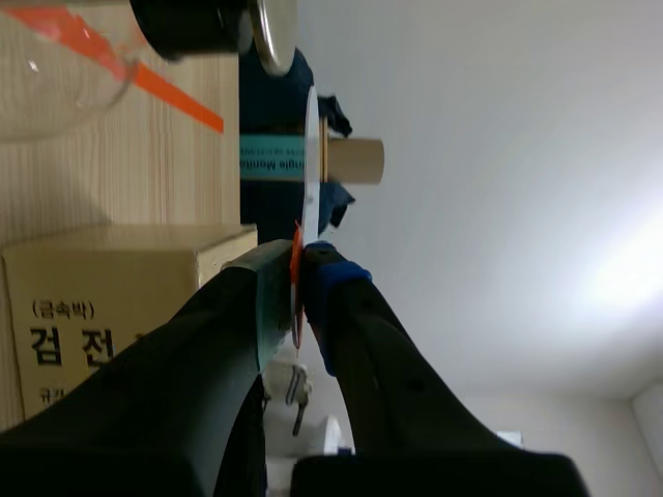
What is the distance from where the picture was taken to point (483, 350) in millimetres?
2067

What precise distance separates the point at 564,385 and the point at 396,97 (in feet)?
6.621

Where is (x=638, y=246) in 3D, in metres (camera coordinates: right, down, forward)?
(1.082, 0.003, 1.441)

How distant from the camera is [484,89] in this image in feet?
3.582

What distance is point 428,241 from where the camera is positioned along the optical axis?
151.5 cm

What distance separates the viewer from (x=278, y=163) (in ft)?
2.125

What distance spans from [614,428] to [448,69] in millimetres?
2342

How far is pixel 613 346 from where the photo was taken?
76.26 inches

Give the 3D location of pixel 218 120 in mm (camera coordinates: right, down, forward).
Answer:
(-145, -151, 487)

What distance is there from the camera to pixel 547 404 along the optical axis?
2.431 meters

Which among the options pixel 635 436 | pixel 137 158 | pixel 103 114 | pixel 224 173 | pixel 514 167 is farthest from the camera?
pixel 635 436

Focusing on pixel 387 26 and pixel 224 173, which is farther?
pixel 387 26

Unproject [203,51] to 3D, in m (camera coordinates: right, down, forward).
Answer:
(-0.044, -0.063, 0.130)

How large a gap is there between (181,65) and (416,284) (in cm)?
144.6

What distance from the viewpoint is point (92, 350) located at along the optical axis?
0.652 ft

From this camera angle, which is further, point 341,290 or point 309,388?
point 309,388

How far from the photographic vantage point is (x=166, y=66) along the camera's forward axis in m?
0.365

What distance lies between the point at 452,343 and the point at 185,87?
190.9 cm

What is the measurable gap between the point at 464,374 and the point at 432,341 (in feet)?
1.377

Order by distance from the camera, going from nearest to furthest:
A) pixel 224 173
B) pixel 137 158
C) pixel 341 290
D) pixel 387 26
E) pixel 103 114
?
pixel 341 290 → pixel 103 114 → pixel 137 158 → pixel 224 173 → pixel 387 26

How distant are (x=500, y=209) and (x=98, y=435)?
145.1cm

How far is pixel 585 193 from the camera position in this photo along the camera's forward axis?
4.246 feet

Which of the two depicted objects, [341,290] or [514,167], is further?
[514,167]
